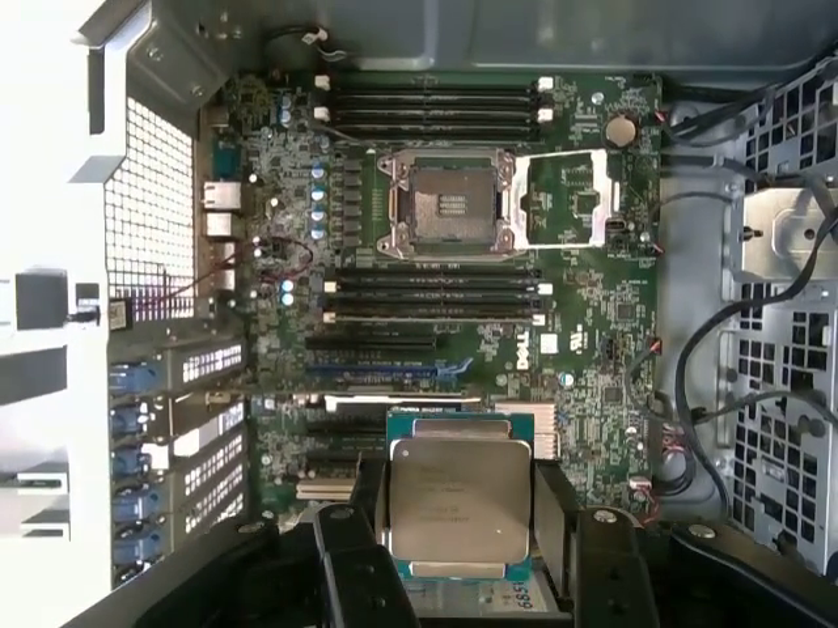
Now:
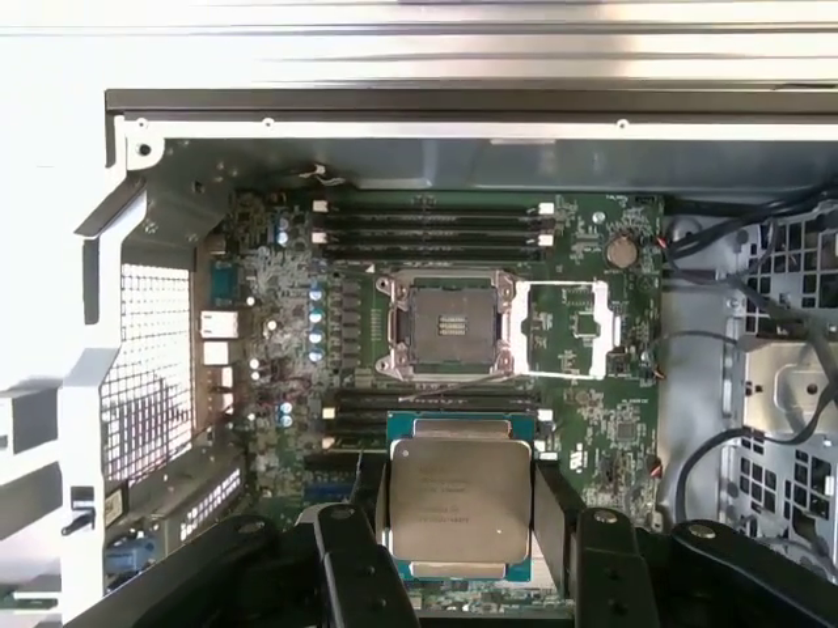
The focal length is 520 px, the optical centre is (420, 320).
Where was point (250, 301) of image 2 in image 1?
[253, 179]
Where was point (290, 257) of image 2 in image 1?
[292, 137]
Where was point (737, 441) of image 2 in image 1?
[736, 323]
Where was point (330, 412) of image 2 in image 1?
[331, 286]
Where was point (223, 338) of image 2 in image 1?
[225, 209]
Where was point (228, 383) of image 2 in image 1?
[230, 259]
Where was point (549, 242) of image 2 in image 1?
[548, 118]
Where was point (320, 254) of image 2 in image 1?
[321, 133]
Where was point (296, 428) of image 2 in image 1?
[297, 309]
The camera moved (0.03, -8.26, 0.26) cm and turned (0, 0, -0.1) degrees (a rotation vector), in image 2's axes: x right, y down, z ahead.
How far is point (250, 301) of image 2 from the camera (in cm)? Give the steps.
In image 1: (253, 179)
Lens distortion: small
Corrected for the turn = (253, 179) rotated by (0, 0, 0.1) degrees = (253, 179)
Shift in y = 179 - 301 = -122 px
Pixels from centre = 179 - 320 = -141 px
Depth = (focal length · move down - pixels from centre · move ahead) / shift = (520 · (-8.26) - (-141) · 0.26) / (-122) = (-4295.2 - (-36.66)) / (-122) = -4258.54 / (-122) = 34.9 cm
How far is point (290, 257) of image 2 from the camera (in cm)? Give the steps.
In image 1: (292, 137)
Lens distortion: small
Corrected for the turn = (292, 137) rotated by (0, 0, 0.1) degrees = (292, 137)
Shift in y = 137 - 257 = -120 px
Pixels from centre = 137 - 320 = -183 px
Depth = (focal length · move down - pixels from centre · move ahead) / shift = (520 · (-8.26) - (-183) · 0.26) / (-120) = (-4295.2 - (-47.58)) / (-120) = -4247.62 / (-120) = 35.4 cm
